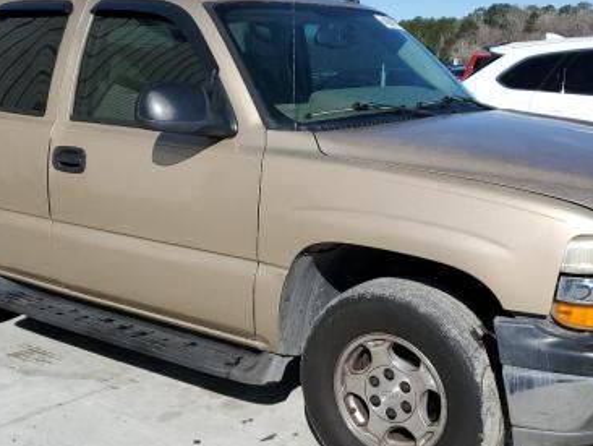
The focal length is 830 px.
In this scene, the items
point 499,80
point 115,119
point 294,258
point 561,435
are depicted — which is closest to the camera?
point 561,435

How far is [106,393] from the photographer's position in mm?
4152

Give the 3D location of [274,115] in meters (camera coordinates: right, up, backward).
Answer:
(-0.09, 0.43, -3.41)

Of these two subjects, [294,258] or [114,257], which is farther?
[114,257]

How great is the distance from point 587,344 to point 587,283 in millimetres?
208

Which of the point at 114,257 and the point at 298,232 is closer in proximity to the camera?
the point at 298,232

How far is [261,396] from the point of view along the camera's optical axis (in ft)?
13.5

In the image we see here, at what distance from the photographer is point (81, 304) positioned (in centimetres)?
428

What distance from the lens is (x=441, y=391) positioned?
117 inches

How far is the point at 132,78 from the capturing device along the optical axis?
3.88m

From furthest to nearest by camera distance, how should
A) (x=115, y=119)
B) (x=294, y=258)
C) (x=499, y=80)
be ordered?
1. (x=499, y=80)
2. (x=115, y=119)
3. (x=294, y=258)

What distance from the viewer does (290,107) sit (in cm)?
350

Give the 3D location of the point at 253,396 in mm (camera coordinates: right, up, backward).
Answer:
(-214, -862, -4115)

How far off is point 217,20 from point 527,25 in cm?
4278

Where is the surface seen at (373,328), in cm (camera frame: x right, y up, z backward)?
(29, -39, -310)

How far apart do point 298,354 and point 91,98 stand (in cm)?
159

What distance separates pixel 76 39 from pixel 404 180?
196 cm

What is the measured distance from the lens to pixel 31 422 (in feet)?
12.6

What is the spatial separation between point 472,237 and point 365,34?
5.79ft

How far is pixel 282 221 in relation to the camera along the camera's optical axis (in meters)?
3.28

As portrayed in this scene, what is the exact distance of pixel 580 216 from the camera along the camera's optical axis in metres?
2.68

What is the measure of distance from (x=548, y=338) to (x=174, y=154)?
1730mm

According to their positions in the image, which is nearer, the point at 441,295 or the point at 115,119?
the point at 441,295
